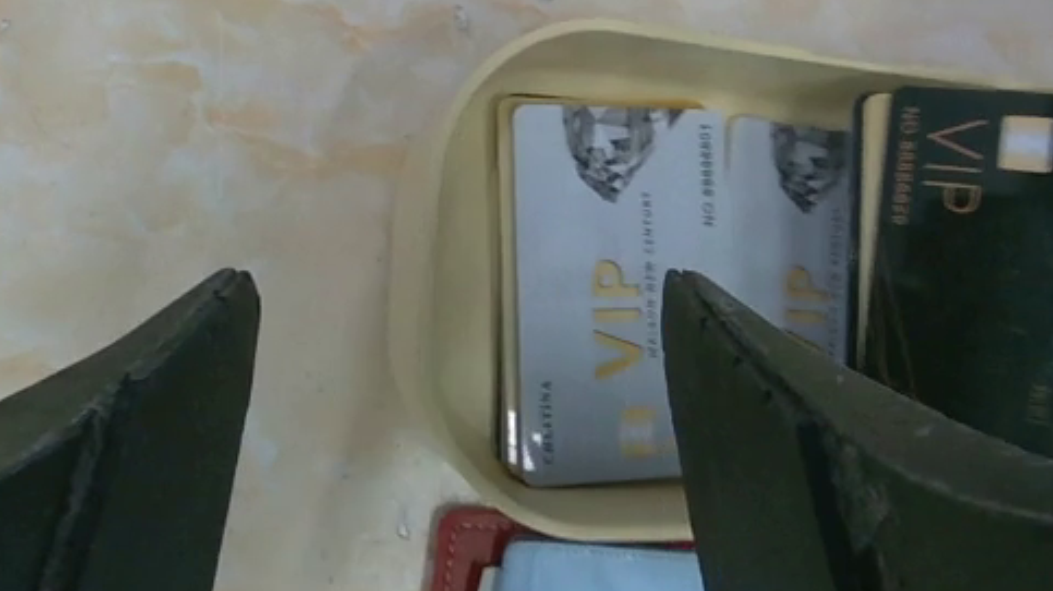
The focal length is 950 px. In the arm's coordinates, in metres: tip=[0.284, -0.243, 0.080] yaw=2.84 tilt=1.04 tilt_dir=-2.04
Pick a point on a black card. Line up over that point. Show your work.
Black card: at (1019, 254)
Going straight down, the gripper lands at: (371, 295)
Gap right in the image ≈ 0.119 m
Gap up in the image ≈ 0.007 m
Image right, in the arm's axes = (cos(yaw), sin(yaw)) = (cos(2.84), sin(2.84)) = (-0.955, 0.297)
Image up, in the arm's axes = (-sin(yaw), cos(yaw)) = (-0.297, -0.955)
Move = gap right × image right + gap up × image up = 0.119 × (-0.955, 0.297) + 0.007 × (-0.297, -0.955) = (-0.116, 0.029) m
Goal = tip + move = (0.284, -0.243) + (-0.116, 0.029) = (0.168, -0.214) m
Distance to move = √((-0.116)² + 0.029²) = 0.120 m
Lined up before the move (within 0.02 m)? 0.120 ≥ 0.02, so no
